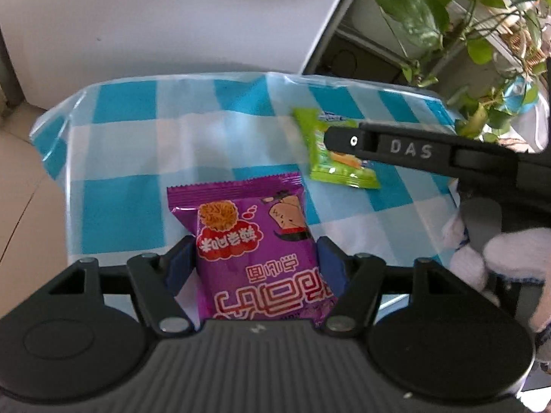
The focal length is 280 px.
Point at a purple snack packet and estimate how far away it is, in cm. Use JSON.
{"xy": [257, 259], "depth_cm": 12.8}
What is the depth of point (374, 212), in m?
0.227
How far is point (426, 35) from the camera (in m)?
0.176
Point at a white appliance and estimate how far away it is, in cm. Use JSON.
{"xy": [94, 0], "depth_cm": 25.0}
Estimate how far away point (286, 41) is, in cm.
27.1
